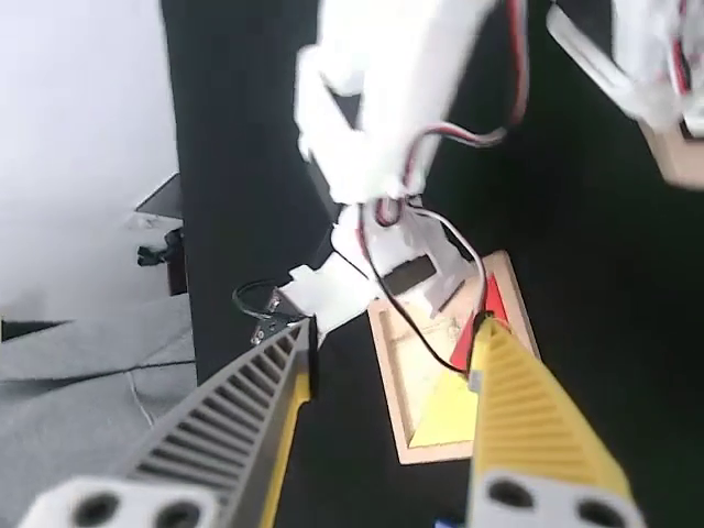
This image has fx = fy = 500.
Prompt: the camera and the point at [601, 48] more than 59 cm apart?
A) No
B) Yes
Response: A)

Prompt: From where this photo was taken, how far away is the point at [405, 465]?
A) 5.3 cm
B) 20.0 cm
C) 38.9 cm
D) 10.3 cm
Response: C)

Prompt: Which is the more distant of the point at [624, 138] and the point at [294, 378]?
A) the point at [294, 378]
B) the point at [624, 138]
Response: B)

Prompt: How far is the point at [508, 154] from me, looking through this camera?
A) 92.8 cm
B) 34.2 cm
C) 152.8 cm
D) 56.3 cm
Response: B)

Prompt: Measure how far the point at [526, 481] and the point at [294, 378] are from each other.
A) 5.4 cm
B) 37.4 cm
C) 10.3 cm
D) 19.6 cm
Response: A)

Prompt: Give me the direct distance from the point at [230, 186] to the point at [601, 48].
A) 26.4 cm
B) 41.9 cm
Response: B)

